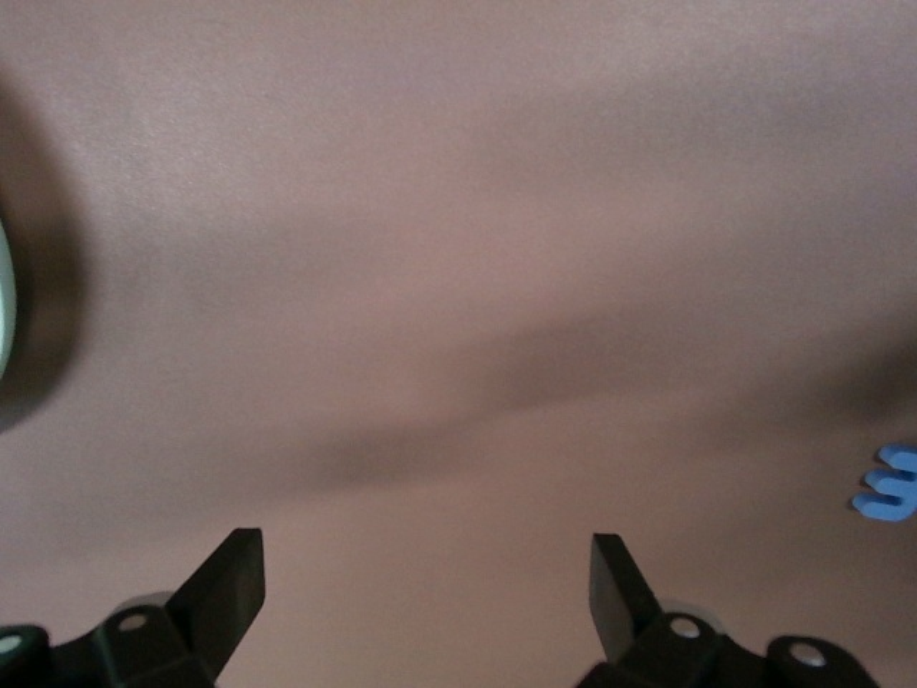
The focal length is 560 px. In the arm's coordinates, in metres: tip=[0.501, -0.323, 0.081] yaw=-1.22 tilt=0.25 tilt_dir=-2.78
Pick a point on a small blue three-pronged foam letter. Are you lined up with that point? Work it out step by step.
Small blue three-pronged foam letter: at (893, 502)
Going straight down, the gripper lands at: (438, 423)
Error right in the picture ≈ 0.213 m
Error up in the picture ≈ -0.045 m
Picture right, in the arm's axes = (cos(yaw), sin(yaw)) = (cos(-1.22), sin(-1.22)) = (0.344, -0.939)
Picture up, in the arm's axes = (-sin(yaw), cos(yaw)) = (0.939, 0.344)
Move = error right * picture right + error up * picture up = 0.213 * (0.344, -0.939) + (-0.045) * (0.939, 0.344) = (0.031, -0.215) m
New position = tip + move = (0.501, -0.323) + (0.031, -0.215) = (0.532, -0.538) m
Length of the move = sqrt(0.031^2 + (-0.215)^2) = 0.217 m
Lined up (within 0.02 m)? 0.217 >= 0.02, so no
